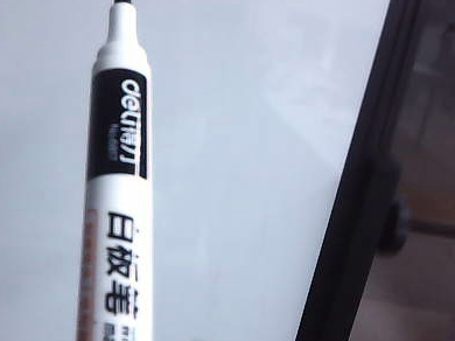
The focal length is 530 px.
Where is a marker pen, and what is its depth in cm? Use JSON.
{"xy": [113, 332], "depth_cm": 9.7}
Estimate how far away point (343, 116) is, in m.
0.395
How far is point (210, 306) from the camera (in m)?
0.459
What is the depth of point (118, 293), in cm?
10.0
